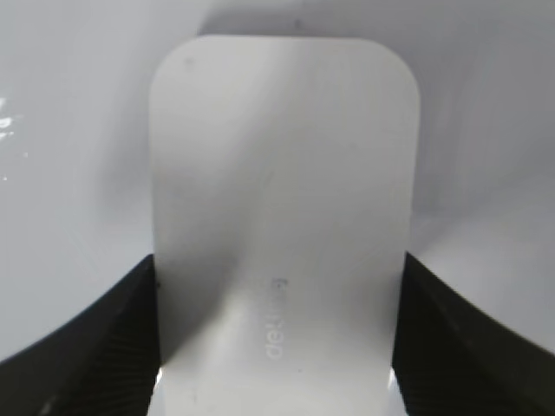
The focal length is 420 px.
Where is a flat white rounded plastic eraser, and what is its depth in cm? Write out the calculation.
Pixel: (282, 217)
Opposite edges: (153, 225), (408, 225)
Size in pixels = 408 - 153 = 255 px
True size ≈ 6.1 cm
Depth = focal length × true size / size in pixels = 420 × 6.1 / 255 = 10.0 cm
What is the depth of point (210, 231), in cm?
10.1
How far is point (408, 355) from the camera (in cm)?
10.1
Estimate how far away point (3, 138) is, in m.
0.13
